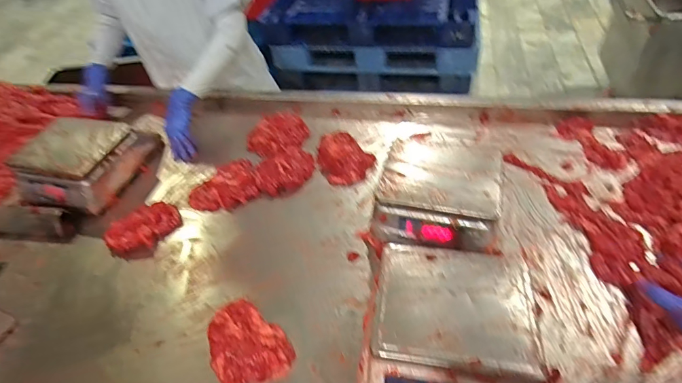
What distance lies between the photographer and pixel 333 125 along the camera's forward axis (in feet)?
3.434

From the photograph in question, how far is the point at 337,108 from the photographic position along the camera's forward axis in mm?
1080

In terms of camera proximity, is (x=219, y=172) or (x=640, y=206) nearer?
(x=640, y=206)

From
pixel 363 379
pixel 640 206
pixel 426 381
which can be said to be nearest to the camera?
pixel 426 381

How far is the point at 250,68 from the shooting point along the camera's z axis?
47.57 inches

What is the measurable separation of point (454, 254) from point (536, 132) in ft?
1.808

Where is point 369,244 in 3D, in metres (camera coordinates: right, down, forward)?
(0.056, 0.106, 0.791)

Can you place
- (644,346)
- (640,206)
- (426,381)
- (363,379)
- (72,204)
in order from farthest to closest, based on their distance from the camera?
(72,204) > (640,206) > (644,346) > (363,379) > (426,381)

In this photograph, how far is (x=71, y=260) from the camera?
0.824 metres

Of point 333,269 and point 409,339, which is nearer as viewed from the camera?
point 409,339

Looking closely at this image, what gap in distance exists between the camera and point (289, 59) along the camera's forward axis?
91.23 inches

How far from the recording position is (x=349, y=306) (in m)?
0.701

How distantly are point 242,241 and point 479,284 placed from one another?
492mm

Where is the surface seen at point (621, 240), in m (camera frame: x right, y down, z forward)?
(0.517, 0.091, 0.731)

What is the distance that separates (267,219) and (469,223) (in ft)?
1.383

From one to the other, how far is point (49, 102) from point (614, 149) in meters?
1.560

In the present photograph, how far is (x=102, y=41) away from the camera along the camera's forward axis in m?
1.237

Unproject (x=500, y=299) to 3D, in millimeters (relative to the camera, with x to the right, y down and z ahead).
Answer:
(214, 144, 530)

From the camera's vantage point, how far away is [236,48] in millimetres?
1036

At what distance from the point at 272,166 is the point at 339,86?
159.3cm

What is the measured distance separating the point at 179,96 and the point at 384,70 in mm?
1489

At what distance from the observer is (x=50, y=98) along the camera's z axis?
1.225 m

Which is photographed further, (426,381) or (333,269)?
(333,269)
